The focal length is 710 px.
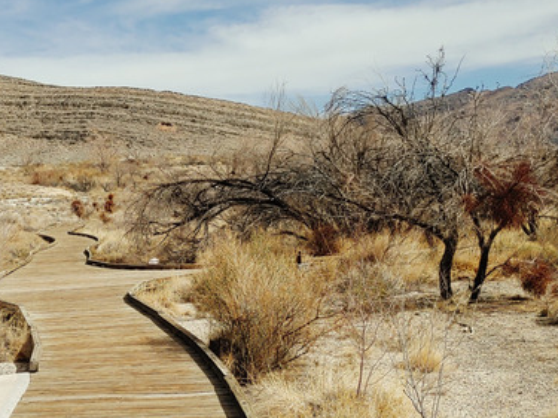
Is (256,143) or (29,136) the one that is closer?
(256,143)

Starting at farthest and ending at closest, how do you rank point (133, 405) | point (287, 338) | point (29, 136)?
1. point (29, 136)
2. point (287, 338)
3. point (133, 405)

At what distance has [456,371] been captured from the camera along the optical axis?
8676 mm

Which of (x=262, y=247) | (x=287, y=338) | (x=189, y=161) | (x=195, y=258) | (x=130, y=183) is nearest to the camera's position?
(x=287, y=338)

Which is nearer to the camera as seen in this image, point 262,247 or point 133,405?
point 133,405

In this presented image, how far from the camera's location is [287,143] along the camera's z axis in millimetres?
17927

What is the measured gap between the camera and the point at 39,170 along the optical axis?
40.4 m

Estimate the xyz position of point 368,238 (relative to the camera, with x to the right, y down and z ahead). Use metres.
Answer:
(1.54, 0.53, 13.05)

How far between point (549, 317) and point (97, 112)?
51898mm

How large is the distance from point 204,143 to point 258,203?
43501mm

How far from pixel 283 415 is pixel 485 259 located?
6.67 m

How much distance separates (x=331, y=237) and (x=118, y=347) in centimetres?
699

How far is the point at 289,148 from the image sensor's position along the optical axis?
16.3 meters

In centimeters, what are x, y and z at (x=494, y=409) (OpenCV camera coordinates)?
(209, 198, 740)

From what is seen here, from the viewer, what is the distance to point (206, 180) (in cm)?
1444

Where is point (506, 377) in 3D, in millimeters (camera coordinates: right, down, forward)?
(2528, 1901, 8517)

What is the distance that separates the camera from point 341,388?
6918 millimetres

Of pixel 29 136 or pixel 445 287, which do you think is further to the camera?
pixel 29 136

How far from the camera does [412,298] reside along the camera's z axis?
1229cm

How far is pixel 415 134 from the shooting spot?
1231 centimetres

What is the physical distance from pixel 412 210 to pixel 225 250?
11.3ft

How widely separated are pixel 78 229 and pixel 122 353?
16599 mm

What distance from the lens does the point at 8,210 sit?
26.9 metres
